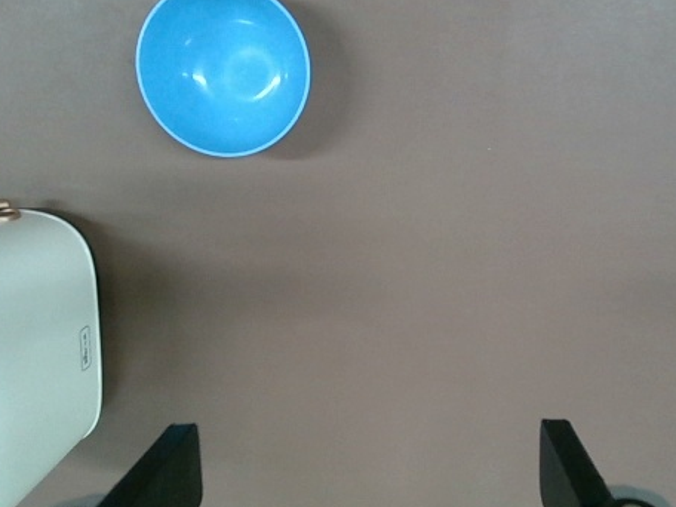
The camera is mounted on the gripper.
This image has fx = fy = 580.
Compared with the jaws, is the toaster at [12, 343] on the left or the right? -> left
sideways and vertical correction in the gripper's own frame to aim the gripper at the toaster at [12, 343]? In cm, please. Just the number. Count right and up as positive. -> -28.6, -5.6
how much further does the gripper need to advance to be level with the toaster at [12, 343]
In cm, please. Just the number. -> 25.5
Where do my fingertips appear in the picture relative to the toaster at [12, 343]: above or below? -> below
